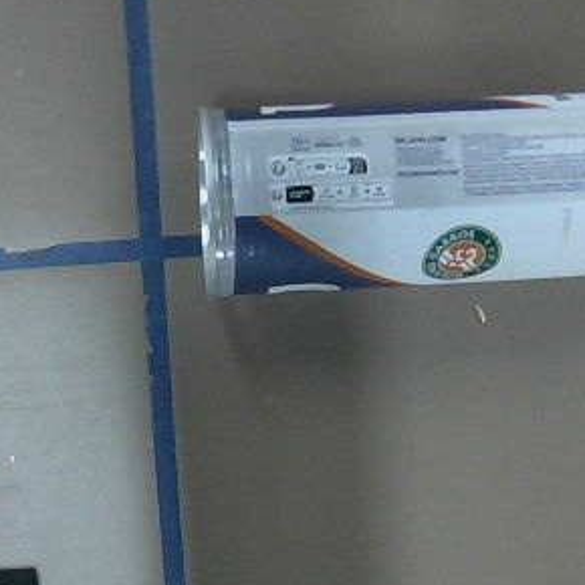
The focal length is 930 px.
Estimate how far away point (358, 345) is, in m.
0.379
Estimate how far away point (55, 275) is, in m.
0.387
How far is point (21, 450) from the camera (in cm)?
40.4
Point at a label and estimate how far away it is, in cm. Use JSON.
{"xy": [483, 178], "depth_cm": 31.5}
